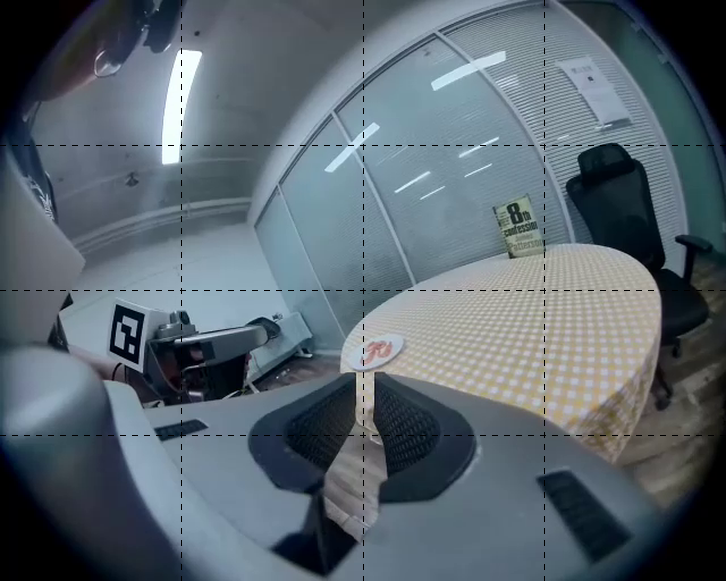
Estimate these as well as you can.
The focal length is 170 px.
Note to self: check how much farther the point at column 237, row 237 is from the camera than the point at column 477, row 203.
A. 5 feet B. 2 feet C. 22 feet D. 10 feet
A.
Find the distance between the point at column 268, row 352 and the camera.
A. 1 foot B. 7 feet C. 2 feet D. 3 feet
B.
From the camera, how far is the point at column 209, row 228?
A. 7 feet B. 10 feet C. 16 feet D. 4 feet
A.
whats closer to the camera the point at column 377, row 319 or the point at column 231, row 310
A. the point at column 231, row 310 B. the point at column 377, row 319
B.
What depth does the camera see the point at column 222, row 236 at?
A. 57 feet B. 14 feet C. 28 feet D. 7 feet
D.
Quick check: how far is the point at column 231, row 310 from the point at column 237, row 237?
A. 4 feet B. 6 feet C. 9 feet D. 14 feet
A.
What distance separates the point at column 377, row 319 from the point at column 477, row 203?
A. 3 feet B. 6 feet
A.
